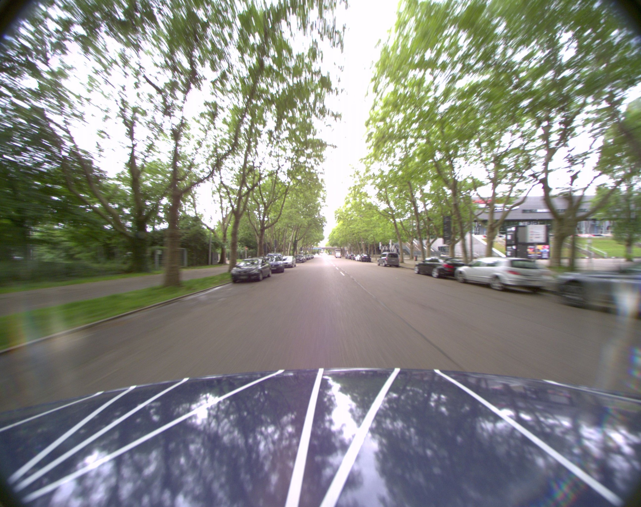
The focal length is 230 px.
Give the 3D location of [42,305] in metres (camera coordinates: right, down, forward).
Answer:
(-9.53, 1.69, 7.68)

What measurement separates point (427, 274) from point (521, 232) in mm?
38438

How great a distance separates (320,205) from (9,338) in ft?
136

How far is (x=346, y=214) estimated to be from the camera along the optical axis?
2210 inches

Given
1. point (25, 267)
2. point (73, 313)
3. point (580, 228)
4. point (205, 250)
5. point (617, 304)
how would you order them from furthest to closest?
point (205, 250)
point (25, 267)
point (580, 228)
point (73, 313)
point (617, 304)

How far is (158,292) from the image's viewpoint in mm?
9703

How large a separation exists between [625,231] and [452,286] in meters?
40.2

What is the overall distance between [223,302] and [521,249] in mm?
53144

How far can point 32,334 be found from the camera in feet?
16.7

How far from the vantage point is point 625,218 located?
30.4 m

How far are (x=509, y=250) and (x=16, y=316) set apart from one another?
59.1 metres

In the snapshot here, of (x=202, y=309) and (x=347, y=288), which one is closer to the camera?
(x=202, y=309)

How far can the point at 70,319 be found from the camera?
608 cm

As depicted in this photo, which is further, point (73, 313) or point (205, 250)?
point (205, 250)

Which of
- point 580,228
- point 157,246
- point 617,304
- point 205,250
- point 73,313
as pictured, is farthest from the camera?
point 205,250

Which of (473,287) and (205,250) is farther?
(205,250)

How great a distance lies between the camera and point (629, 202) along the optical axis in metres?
29.2

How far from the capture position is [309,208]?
43842mm

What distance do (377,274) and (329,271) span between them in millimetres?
4628

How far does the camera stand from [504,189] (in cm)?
3126

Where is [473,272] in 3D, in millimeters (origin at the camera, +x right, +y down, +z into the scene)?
(7487, 830, 11133)

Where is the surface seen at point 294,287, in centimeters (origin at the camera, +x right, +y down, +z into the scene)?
(-138, 157, 1123)

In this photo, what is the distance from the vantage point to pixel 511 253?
43434 mm
